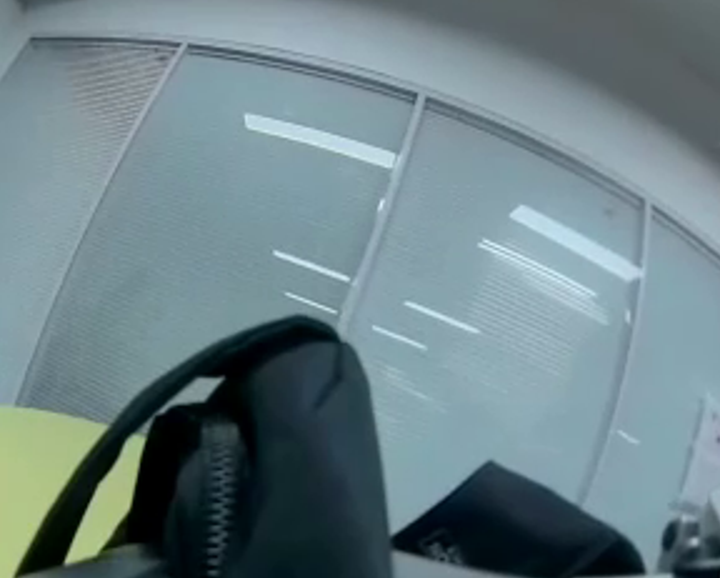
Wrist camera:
Query: camera to the surface at 76,83 distance pls
I need it in centimeters. Number only.
Result: 146
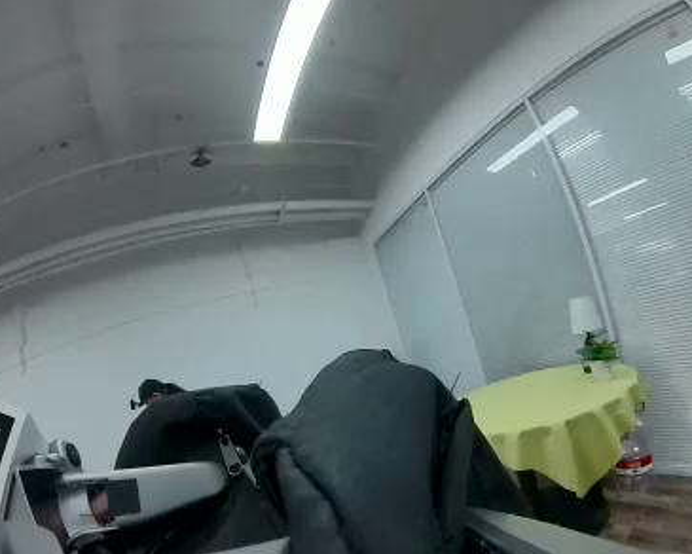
Query: camera to the surface at 355,148 distance pls
I need it in centimeters. Number only.
Result: 347
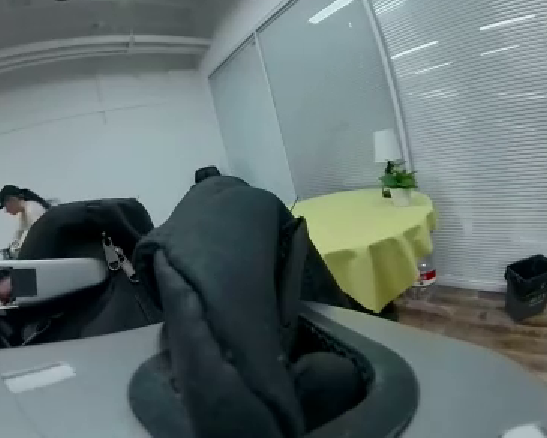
Query: camera to the surface at 75,144 distance pls
I need it in centimeters. Number only.
Result: 203
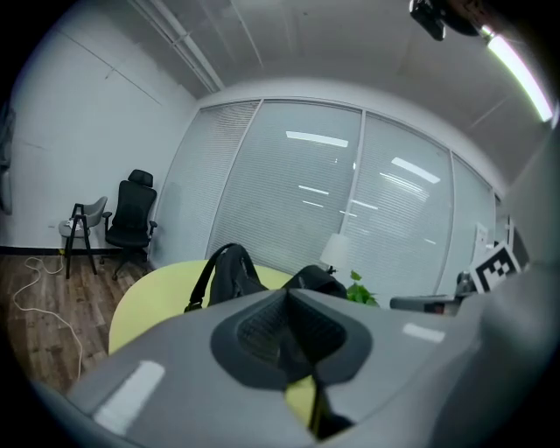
Query: camera to the surface at 268,192 distance pls
I need it in centimeters. Number only.
Result: 109
